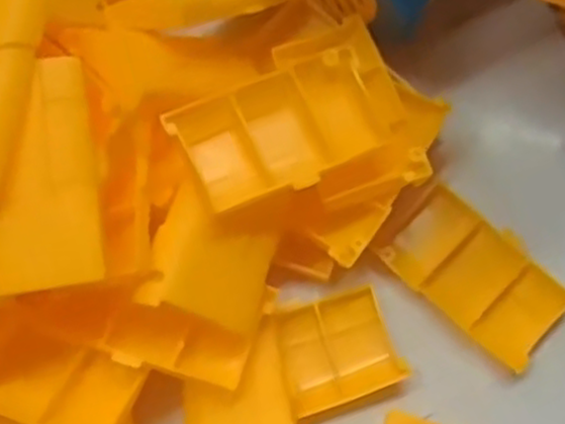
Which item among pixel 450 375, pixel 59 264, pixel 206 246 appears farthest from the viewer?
pixel 450 375

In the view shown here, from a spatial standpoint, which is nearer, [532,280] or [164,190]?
[164,190]

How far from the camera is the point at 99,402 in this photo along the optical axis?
228 mm

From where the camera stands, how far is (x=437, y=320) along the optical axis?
10.26 inches

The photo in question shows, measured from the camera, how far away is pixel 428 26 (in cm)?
29.3

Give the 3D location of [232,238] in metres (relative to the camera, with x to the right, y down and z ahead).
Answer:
(-0.015, 0.008, 0.236)

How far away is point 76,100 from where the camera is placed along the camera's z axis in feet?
0.707

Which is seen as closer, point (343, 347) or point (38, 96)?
point (38, 96)

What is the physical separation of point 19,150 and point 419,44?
0.157 metres

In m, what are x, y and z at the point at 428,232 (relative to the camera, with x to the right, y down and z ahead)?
(0.053, 0.007, 0.278)

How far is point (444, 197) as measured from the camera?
276 mm

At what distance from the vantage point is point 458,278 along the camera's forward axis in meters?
0.270

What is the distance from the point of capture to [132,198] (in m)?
0.223

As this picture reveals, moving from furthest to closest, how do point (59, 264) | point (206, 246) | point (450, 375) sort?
point (450, 375)
point (206, 246)
point (59, 264)

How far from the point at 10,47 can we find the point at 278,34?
0.365 feet

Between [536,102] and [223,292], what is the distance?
14.7 centimetres

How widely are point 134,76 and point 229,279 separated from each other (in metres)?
0.068

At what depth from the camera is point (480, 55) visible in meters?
0.296

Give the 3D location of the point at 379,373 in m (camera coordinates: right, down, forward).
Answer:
(0.032, 0.053, 0.252)

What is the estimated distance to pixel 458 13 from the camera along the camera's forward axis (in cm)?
29.4

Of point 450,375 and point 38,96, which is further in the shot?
point 450,375

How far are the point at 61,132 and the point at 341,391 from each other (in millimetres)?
119
